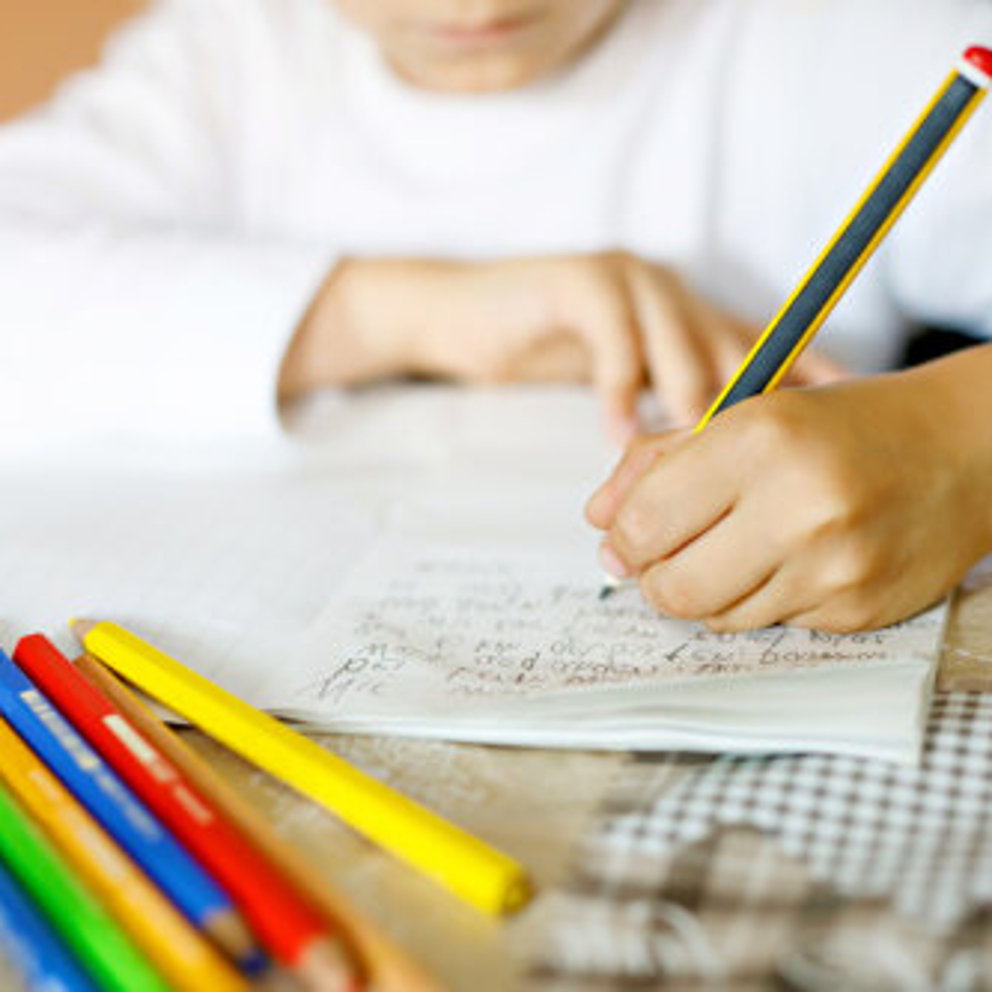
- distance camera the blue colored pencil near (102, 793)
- 455 mm
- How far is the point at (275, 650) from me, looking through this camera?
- 540 mm
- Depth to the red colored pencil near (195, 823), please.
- 439 mm
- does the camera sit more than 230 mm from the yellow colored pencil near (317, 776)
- Yes
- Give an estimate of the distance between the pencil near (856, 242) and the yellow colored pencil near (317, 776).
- 187 mm
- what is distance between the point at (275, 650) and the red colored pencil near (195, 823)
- 105 mm
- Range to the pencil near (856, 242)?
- 512 mm
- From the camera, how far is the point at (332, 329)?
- 741 mm
